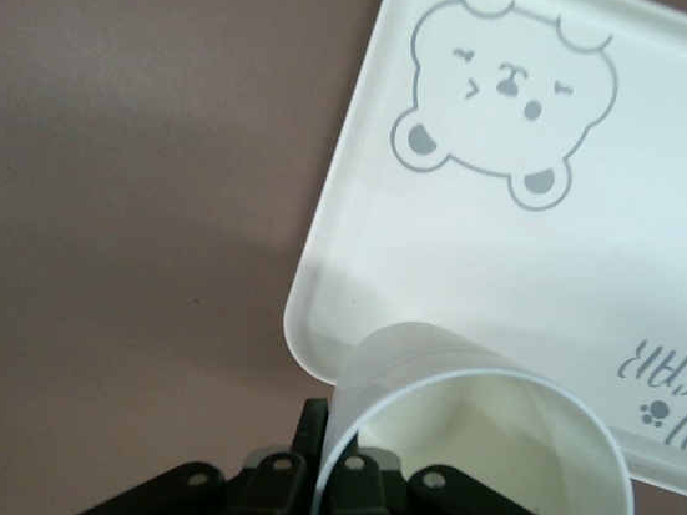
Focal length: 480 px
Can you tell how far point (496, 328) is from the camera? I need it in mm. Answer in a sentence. From where the picture was taken, point (496, 328) is about 252 mm away.
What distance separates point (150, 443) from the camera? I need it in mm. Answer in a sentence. Looking through the camera, point (150, 443) is about 275 mm away.
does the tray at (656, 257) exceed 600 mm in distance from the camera Nope.
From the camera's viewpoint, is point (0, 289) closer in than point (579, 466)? Nope.
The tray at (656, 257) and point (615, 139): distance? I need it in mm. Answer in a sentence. The tray at (656, 257) and point (615, 139) are 65 mm apart.
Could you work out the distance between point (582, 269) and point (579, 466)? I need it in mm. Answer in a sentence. The distance from point (582, 269) to point (579, 466) is 131 mm.
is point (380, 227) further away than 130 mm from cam Yep.
